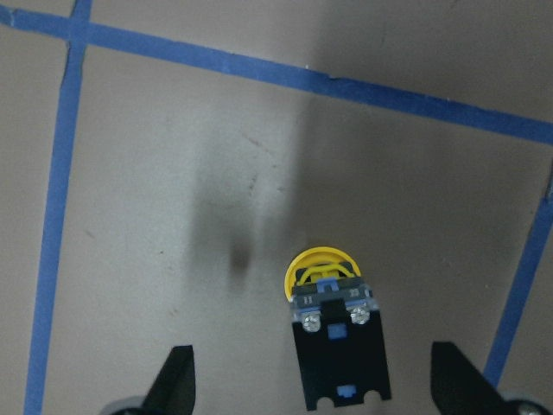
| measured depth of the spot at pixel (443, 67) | 19.0 cm. |
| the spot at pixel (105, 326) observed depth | 21.5 cm. |
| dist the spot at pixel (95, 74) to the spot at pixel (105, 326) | 13.0 cm. |
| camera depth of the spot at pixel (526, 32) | 18.7 cm. |
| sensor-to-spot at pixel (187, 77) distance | 19.3 cm. |
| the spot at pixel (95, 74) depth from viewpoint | 19.3 cm. |
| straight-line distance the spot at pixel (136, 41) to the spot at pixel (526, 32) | 18.4 cm. |
